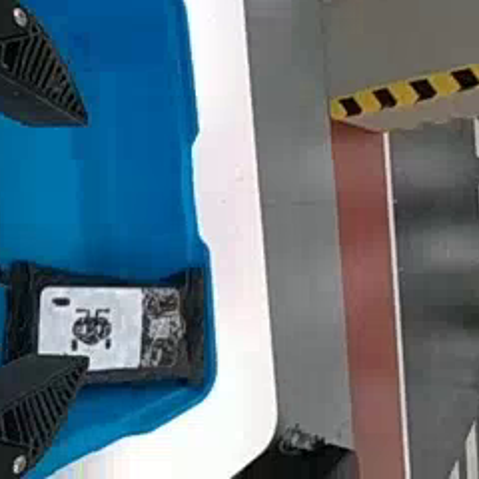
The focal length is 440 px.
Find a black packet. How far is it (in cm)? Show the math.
Location: (124, 324)
Edges: (7, 320), (205, 329)
Size in pixels = √((205 - 7)² + (329 - 320)²) = 198 px
Physical size ≈ 13.5 cm
Depth = focal length × physical size / size in pixels = 440 × 13.5 / 198 = 30.0 cm
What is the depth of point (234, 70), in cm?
50.0
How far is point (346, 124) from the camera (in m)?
2.54
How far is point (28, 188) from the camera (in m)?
0.31
